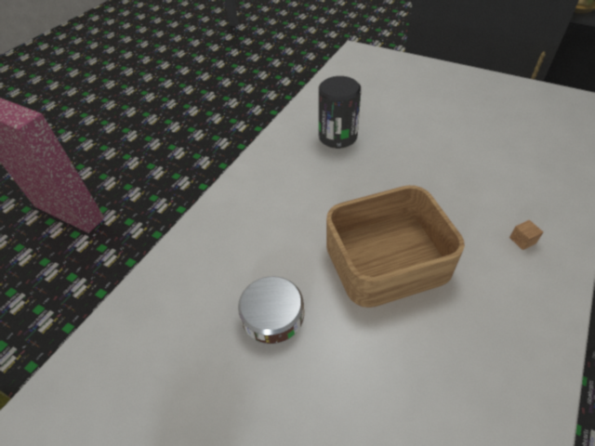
1. Checking: how far is the block @ (525, 234) from my camera right now? A rough figure will do.
roughly 60 cm
2. Checking: how far is the can @ (271, 309) from my camera right now? A rough figure will do.
roughly 53 cm
3. Checking: how far is the bin @ (391, 245) from my camera right now? A rough figure will do.
roughly 63 cm
4. Checking: how far is the surface at (282, 282) from my camera right now? A rough figure will do.
roughly 56 cm
5. Checking: how far is the surface at (302, 373) from my camera right now? A rough figure will do.
roughly 51 cm
6. Checking: how far is the surface at (302, 104) from my camera right now? A rough figure will do.
roughly 88 cm
